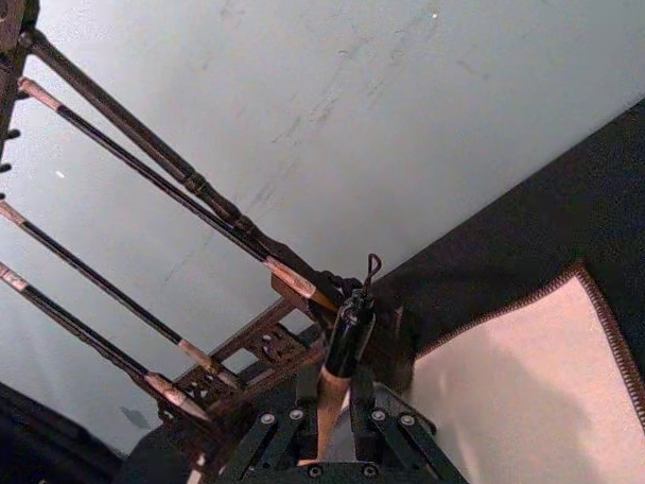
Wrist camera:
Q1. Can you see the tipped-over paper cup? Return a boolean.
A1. False

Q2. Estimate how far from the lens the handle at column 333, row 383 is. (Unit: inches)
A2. 6

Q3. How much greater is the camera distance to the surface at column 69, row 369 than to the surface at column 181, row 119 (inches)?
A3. 15

